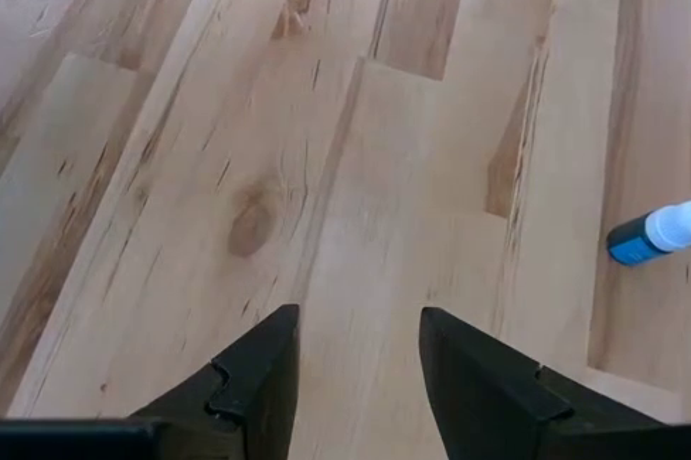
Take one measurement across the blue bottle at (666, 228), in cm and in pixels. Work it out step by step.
Actual size ~ 1.8 cm
Edges: (660, 210), (674, 251)
Size in the image = sqrt((674 - 660)**2 + (251 - 210)**2) = 43 px
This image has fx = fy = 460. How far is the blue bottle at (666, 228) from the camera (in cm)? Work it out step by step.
Distance = focal length * actual size / size in the image = 460 * 1.8 / 43 = 19.3 cm
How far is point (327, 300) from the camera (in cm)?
19.4
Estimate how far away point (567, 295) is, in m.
0.205
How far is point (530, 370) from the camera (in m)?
0.074
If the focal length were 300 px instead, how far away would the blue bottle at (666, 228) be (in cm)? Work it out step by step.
Distance = focal length * actual size / size in the image = 300 * 1.8 / 43 = 12.6 cm
